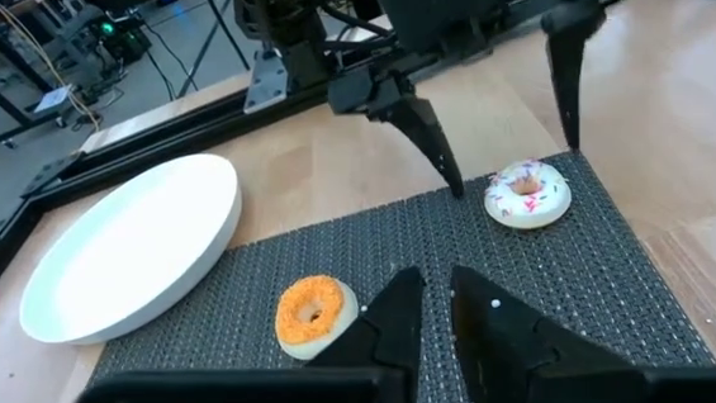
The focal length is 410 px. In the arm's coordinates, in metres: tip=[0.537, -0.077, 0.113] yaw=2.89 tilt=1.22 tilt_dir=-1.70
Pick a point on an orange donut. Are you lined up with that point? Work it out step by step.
Orange donut: pixel (314, 312)
Going straight down, the gripper lands: below the image
Gap right in the image ≈ -0.089 m
Gap up in the image ≈ 0.068 m
Image right, in the arm's axes = (cos(yaw), sin(yaw)) = (cos(2.89), sin(2.89)) = (-0.969, 0.249)
Image up, in the arm's axes = (-sin(yaw), cos(yaw)) = (-0.249, -0.969)
Move = gap right × image right + gap up × image up = -0.089 × (-0.969, 0.249) + 0.068 × (-0.249, -0.969) = (0.069, -0.088) m
Target = tip + move = (0.537, -0.077) + (0.069, -0.088) = (0.606, -0.165) m
Length of the move = √(0.069² + (-0.088)²) = 0.112 m
Lined up (within 0.02 m)? 0.112 ≥ 0.02, so no
